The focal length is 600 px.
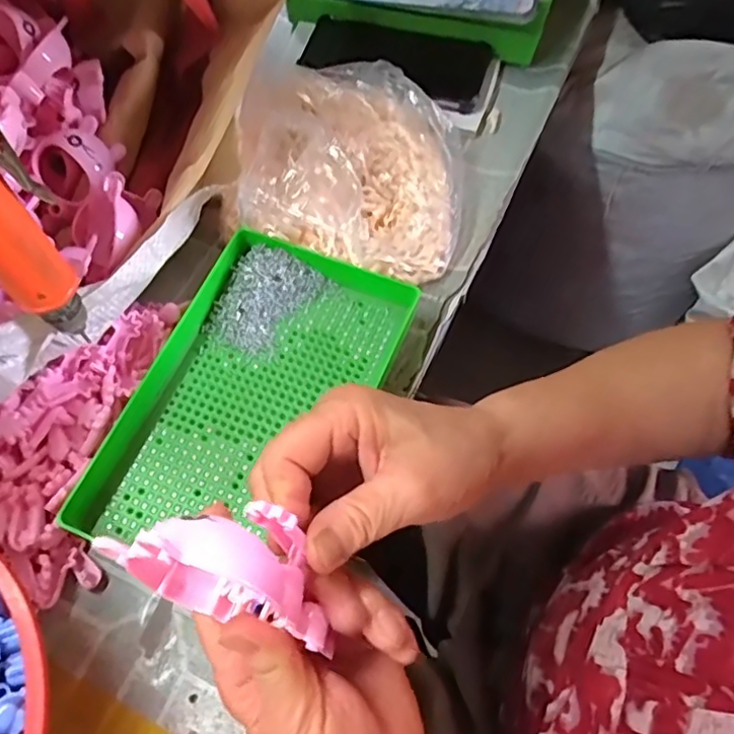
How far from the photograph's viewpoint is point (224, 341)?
1.422 ft

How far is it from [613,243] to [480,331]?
42.5 cm

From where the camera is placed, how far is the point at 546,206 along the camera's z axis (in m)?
0.763

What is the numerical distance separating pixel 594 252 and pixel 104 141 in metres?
0.645

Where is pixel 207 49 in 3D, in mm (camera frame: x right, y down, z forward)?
(-125, -246, 471)

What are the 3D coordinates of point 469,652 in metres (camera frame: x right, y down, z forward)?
(0.075, 0.212, 0.442)

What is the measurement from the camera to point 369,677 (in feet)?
0.866

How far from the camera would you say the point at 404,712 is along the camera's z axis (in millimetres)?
264

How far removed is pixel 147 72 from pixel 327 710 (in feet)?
1.478

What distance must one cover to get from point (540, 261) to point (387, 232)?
0.481 meters

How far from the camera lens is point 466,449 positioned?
26.5 cm

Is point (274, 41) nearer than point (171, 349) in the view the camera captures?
No

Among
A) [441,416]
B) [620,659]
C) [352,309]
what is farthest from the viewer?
[352,309]

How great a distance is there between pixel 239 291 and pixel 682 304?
2.368ft

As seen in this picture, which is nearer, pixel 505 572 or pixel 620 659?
pixel 620 659

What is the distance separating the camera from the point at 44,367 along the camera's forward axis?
15.32 inches

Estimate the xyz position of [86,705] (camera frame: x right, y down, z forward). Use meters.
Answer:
(-0.167, 0.201, 0.342)

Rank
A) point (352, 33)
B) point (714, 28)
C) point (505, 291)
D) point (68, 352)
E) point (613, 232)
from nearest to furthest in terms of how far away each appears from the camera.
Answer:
1. point (68, 352)
2. point (352, 33)
3. point (714, 28)
4. point (613, 232)
5. point (505, 291)

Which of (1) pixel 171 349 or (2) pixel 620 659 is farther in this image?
(1) pixel 171 349

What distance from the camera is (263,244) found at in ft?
1.483

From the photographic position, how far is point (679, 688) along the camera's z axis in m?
0.273

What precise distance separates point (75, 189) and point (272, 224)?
0.497 ft

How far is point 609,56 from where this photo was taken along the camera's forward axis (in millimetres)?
639
